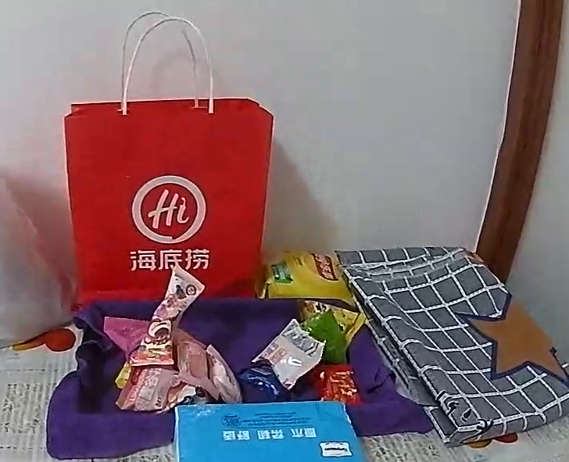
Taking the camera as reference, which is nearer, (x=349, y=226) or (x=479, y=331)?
(x=479, y=331)

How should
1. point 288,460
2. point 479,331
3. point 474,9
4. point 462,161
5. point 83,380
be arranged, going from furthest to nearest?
point 462,161, point 474,9, point 479,331, point 83,380, point 288,460

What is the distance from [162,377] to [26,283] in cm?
22.2

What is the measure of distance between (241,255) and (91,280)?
187 millimetres

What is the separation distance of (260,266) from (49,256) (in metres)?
0.28

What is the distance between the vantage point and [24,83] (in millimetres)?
543

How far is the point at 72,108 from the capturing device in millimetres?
560

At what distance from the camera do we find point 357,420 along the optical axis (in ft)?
1.47

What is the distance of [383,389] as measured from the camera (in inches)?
19.18

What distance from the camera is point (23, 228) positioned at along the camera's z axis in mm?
501

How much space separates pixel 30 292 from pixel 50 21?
351 millimetres

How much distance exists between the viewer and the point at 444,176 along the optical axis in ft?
2.60

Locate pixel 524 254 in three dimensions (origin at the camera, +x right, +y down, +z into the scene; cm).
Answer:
(43.4, 1.6, 79.8)

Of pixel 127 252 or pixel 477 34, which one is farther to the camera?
pixel 477 34

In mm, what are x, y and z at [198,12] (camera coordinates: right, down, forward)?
(-101, -296, 585)

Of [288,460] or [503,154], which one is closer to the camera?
[288,460]

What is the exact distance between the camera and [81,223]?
52.3cm

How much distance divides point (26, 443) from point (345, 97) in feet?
2.00

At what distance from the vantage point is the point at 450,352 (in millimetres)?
575

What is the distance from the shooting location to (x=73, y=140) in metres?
0.48

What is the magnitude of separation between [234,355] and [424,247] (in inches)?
14.83

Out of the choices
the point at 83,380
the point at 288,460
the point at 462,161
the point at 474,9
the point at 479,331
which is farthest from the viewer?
the point at 462,161

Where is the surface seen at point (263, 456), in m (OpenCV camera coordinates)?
(-0.014, 0.174, 0.343)
